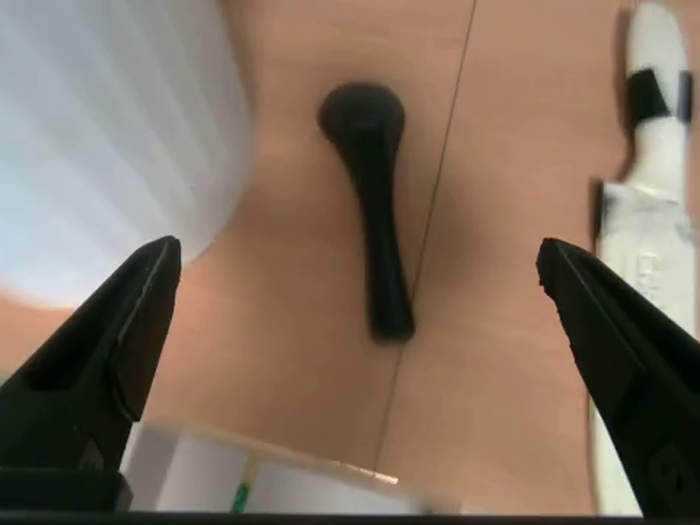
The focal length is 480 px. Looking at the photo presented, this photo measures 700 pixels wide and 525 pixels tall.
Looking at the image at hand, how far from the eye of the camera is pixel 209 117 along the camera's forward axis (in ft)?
0.638

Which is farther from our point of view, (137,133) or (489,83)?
(489,83)

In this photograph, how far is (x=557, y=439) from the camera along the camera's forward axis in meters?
0.205

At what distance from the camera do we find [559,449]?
0.671 feet

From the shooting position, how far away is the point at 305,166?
0.802 ft

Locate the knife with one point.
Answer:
[652, 292]

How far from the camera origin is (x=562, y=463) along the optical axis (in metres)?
0.204

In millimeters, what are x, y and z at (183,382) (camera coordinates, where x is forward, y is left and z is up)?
(207, 74, -53)

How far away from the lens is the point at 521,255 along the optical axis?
230 millimetres

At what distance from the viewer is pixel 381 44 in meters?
0.270

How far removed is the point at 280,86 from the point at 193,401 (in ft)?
0.558

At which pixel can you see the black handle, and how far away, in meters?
[376,219], 0.230 meters

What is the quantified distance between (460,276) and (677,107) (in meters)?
0.146

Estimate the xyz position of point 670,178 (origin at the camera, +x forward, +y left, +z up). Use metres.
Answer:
(0.240, -0.156, 0.041)

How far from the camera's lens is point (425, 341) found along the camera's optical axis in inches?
8.53

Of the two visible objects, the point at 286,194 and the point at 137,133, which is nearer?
the point at 137,133

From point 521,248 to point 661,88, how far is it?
11.8cm

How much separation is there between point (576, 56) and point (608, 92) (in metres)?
0.028

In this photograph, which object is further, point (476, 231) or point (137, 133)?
point (476, 231)
